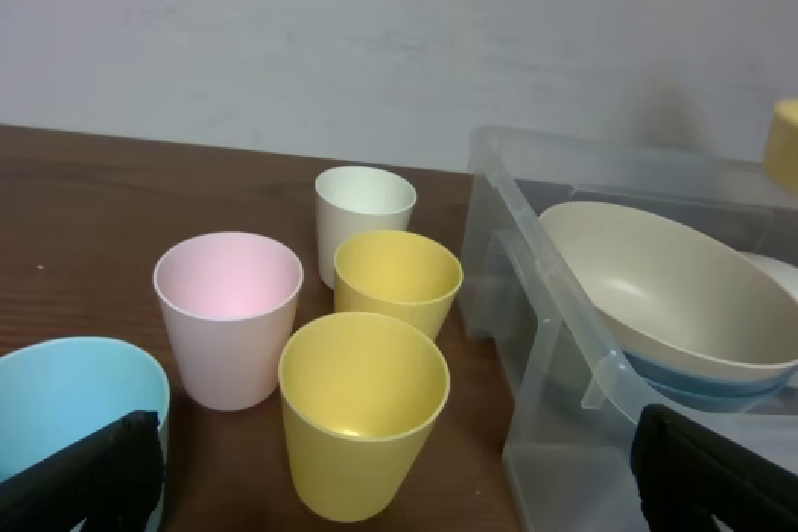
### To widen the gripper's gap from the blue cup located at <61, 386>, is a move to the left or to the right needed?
Right

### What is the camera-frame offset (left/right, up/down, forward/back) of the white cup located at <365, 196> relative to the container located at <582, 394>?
3.8 in left; 4.1 in up; 7.6 in forward

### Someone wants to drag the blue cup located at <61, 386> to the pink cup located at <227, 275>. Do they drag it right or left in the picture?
Right

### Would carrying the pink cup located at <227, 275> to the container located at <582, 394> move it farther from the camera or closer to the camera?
Closer

